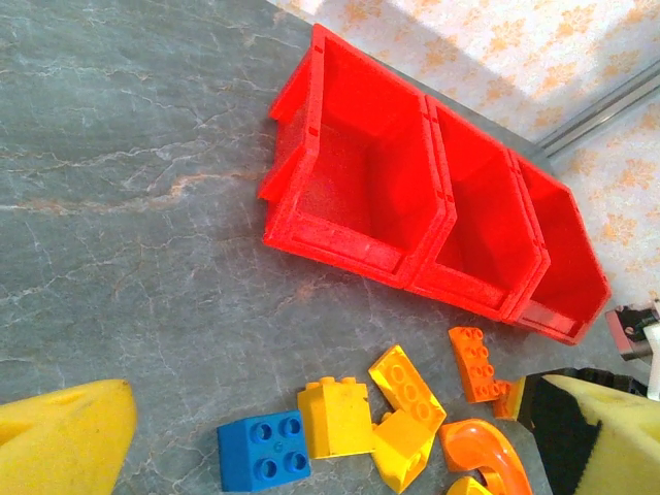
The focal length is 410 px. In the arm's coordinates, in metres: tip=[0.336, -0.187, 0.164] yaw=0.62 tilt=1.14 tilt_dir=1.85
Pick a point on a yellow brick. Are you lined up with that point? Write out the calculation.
Yellow brick: at (333, 416)
Spot straight below the gripper: (153, 458)
Gap right in the image ≈ 0.086 m
Gap up in the image ≈ 0.024 m
Image right, in the arm's axes = (cos(yaw), sin(yaw)) = (cos(0.62), sin(0.62)) = (0.814, 0.581)
Image up, in the arm's axes = (-sin(yaw), cos(yaw)) = (-0.581, 0.814)
Move = gap right × image right + gap up × image up = 0.086 × (0.814, 0.581) + 0.024 × (-0.581, 0.814) = (0.056, 0.070) m
New position = tip + move = (0.336, -0.187) + (0.056, 0.070) = (0.392, -0.117) m
Length of the move = √(0.056² + 0.070²) = 0.090 m
Lined up (within 0.02 m)? 0.090 ≥ 0.02, so no
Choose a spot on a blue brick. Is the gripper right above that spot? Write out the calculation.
Blue brick: at (263, 451)
Spot straight below the gripper: (153, 458)
Gap right in the image ≈ 0.041 m
Gap up in the image ≈ 0.003 m
Image right, in the arm's axes = (cos(yaw), sin(yaw)) = (cos(0.62), sin(0.62)) = (0.814, 0.581)
Image up, in the arm's axes = (-sin(yaw), cos(yaw)) = (-0.581, 0.814)
Move = gap right × image right + gap up × image up = 0.041 × (0.814, 0.581) + 0.003 × (-0.581, 0.814) = (0.032, 0.026) m
New position = tip + move = (0.336, -0.187) + (0.032, 0.026) = (0.368, -0.161) m
Length of the move = √(0.032² + 0.026²) = 0.041 m
Lined up (within 0.02 m)? 0.041 ≥ 0.02, so no
